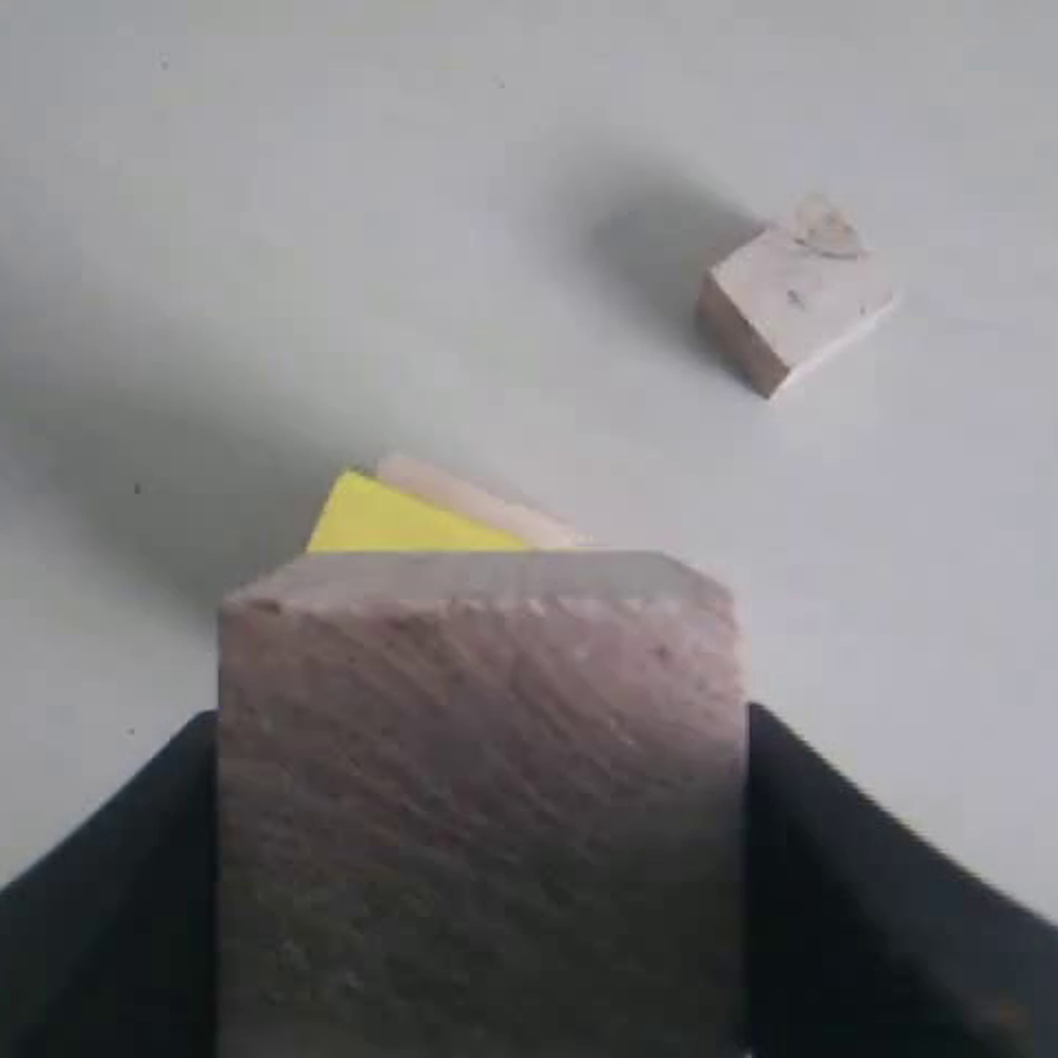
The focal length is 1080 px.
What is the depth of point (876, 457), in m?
0.345
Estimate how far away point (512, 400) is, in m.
0.362
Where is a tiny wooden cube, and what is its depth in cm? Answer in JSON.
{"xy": [801, 292], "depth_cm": 31.7}
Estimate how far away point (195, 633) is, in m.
0.363
